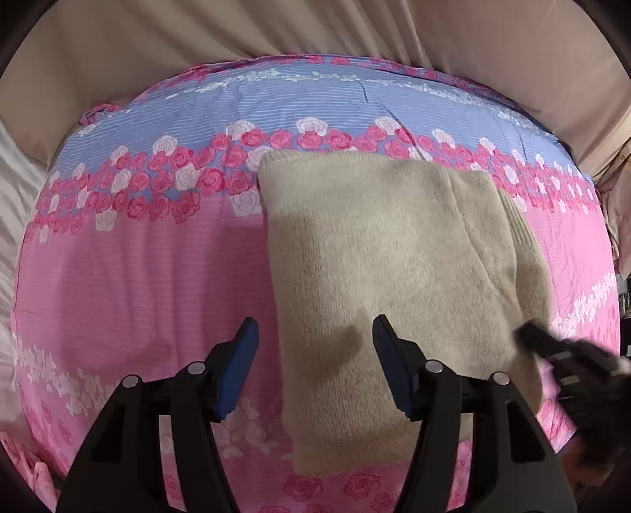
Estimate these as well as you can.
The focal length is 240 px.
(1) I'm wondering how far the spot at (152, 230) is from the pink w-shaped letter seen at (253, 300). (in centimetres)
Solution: not in this picture
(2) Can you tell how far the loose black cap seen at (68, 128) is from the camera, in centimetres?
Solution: not in the image
